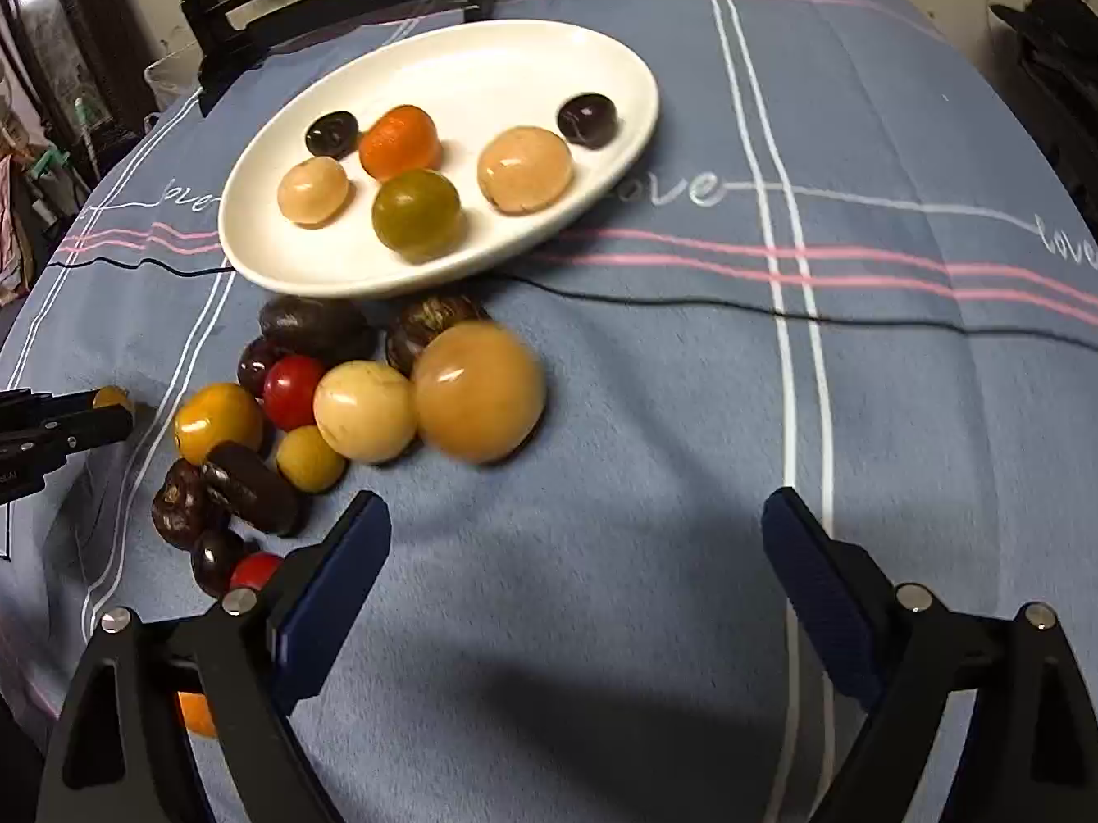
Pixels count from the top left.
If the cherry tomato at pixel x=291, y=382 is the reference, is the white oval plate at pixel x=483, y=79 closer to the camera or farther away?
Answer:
farther
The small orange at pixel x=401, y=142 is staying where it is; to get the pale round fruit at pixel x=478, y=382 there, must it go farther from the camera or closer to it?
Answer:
farther
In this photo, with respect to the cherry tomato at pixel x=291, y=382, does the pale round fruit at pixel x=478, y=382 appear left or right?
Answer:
right
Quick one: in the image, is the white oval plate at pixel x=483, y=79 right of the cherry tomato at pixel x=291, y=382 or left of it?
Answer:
right
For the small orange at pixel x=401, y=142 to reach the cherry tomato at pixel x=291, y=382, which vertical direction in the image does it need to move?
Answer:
down
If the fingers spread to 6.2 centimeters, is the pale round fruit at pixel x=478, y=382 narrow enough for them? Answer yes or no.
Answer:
yes
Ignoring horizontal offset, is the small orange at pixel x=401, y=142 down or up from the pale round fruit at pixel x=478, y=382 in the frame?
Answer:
up
